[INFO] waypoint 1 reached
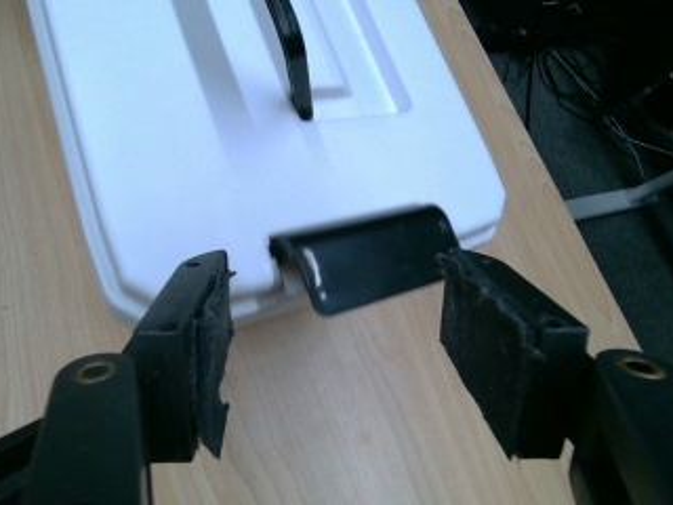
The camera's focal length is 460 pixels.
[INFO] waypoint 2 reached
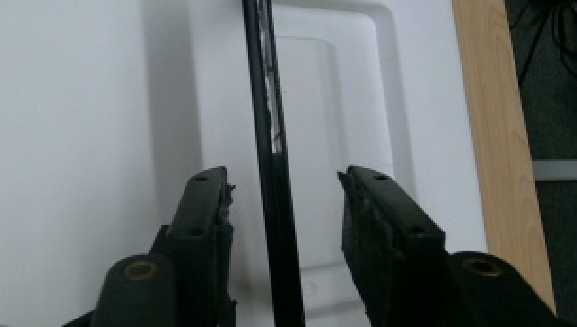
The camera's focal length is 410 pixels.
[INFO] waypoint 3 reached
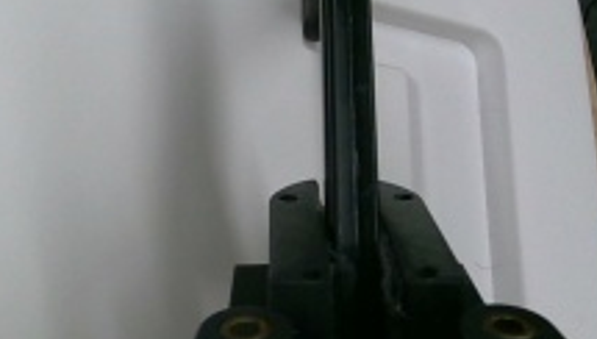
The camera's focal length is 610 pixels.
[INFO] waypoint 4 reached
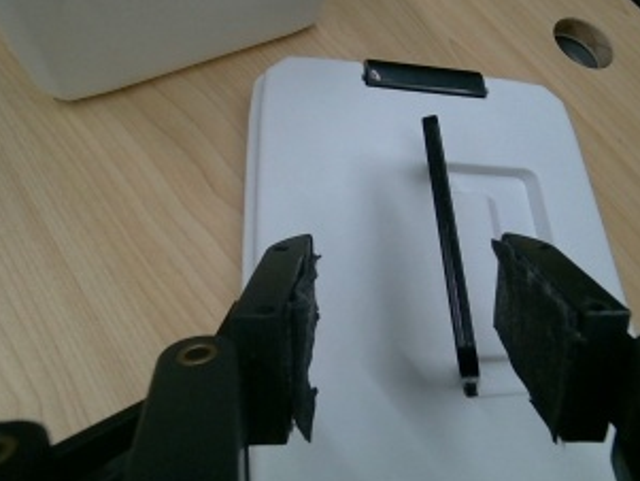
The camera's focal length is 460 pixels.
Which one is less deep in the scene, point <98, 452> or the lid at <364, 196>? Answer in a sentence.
Comparing point <98, 452> with the lid at <364, 196>, the nearer to the camera is point <98, 452>.

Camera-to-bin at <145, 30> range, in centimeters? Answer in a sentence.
Along the camera's viewing axis, the bin at <145, 30> is 22.0 centimeters out.

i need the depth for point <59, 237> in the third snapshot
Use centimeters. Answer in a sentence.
The distance from the camera to point <59, 237> in the third snapshot is 15.0 centimeters.

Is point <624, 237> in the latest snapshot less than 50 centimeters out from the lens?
Yes

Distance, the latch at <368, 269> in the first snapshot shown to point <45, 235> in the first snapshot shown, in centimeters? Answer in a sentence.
The vector from the latch at <368, 269> in the first snapshot shown to point <45, 235> in the first snapshot shown has a length of 21.2 centimeters.

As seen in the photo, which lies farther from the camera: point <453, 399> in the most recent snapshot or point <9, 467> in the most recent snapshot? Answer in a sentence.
Measured from the camera, the farther of point <453, 399> in the most recent snapshot and point <9, 467> in the most recent snapshot is point <453, 399> in the most recent snapshot.

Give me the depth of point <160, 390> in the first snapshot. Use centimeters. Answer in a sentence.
Seen from the camera, point <160, 390> in the first snapshot lies at a depth of 6.7 centimeters.

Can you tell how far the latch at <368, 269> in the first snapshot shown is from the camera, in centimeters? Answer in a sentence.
Relative to the camera, the latch at <368, 269> in the first snapshot shown sits at a depth of 16.3 centimeters.

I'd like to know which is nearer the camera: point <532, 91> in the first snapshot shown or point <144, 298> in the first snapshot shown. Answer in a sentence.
Between point <532, 91> in the first snapshot shown and point <144, 298> in the first snapshot shown, the lens is nearest to point <144, 298> in the first snapshot shown.

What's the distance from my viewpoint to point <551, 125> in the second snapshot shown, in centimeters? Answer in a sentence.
Point <551, 125> in the second snapshot shown lies at roughly 142.4 centimeters from the camera.

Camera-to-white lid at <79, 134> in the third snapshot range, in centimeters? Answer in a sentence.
The camera is separated from the white lid at <79, 134> in the third snapshot by 16.2 centimeters.

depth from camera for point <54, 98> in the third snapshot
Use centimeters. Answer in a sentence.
From where the picture was taken, point <54, 98> in the third snapshot is about 16.2 centimeters away.

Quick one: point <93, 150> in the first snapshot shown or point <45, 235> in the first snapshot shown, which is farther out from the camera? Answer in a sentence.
Measured from the camera, the farther of point <45, 235> in the first snapshot shown and point <93, 150> in the first snapshot shown is point <45, 235> in the first snapshot shown.

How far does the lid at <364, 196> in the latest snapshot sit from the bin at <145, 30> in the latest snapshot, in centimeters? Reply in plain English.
Straight-line distance, the bin at <145, 30> in the latest snapshot to the lid at <364, 196> in the latest snapshot: 12.7 centimeters.

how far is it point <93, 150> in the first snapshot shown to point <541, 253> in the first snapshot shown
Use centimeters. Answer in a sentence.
The distance from point <93, 150> in the first snapshot shown to point <541, 253> in the first snapshot shown is 38.1 centimeters.

